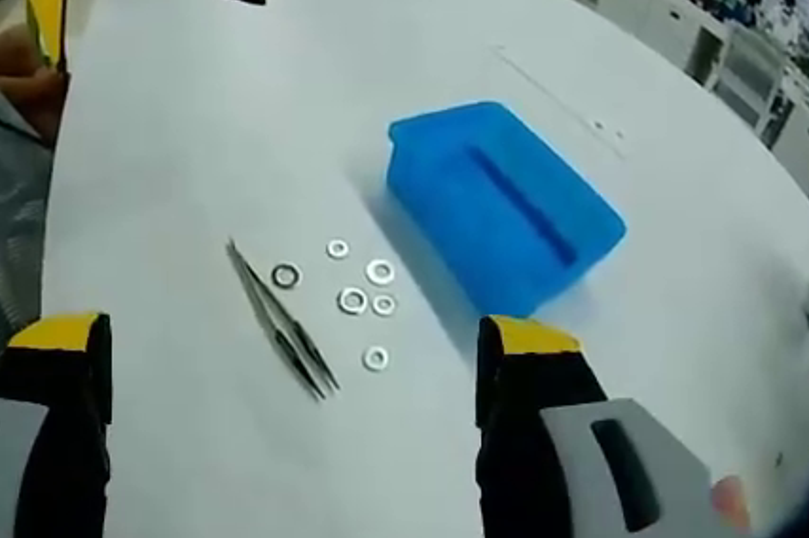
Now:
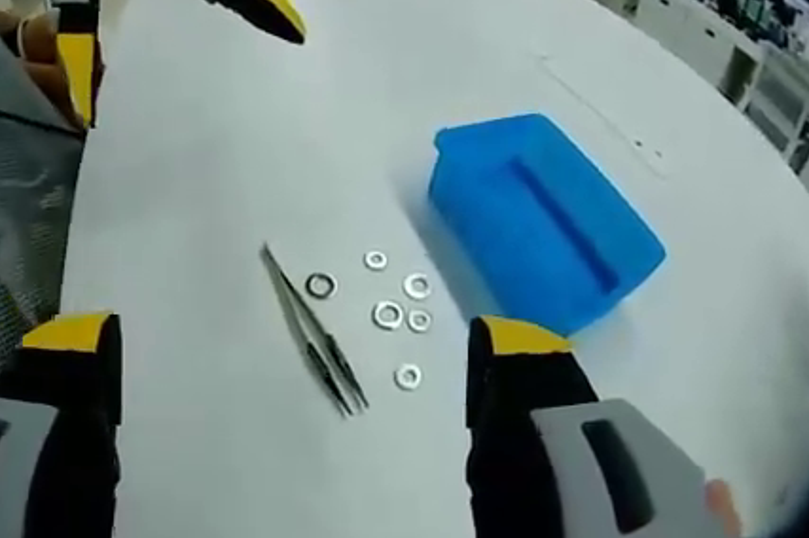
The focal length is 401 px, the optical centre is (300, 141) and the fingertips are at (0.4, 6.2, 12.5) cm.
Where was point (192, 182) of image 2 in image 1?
[157, 184]
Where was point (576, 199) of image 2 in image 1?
[534, 182]
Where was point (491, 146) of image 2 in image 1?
[447, 135]
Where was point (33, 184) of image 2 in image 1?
[7, 198]
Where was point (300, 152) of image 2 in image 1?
[260, 149]
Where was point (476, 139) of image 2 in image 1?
[431, 128]
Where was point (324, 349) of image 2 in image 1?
[292, 336]
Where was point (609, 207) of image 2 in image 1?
[567, 187]
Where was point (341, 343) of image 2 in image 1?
[309, 330]
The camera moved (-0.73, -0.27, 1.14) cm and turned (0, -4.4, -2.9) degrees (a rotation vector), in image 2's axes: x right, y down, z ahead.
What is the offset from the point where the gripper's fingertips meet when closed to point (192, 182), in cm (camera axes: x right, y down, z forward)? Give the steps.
Same point in image 1: (157, 184)
Lens distortion: small
Without the rotation = (157, 184) rotated by (0, 4.4, 2.9) degrees = (189, 177)
Disparity in y = 177 - 182 = -5 px, too small to triangulate
Depth ~ 29.8 cm
Right of the camera ~ -8.3 cm
Down from the camera ~ 3.1 cm
Offset = (right, down, depth) - fingertips = (-8.3, 3.1, 29.8) - (0.4, 6.2, 12.5) = (-8.7, -3.1, 17.3) cm
Is that point where the fingertips would close? no
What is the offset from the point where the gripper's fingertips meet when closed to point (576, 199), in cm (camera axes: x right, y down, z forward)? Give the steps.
Same point in image 1: (534, 182)
Lens distortion: too large to triangulate
Depth ~ 26.3 cm
Right of the camera ~ 22.1 cm
Down from the camera ~ 4.6 cm
Offset = (right, down, depth) - fingertips = (22.1, 4.6, 26.3) - (0.4, 6.2, 12.5) = (21.7, -1.6, 13.8) cm
Is that point where the fingertips would close? no
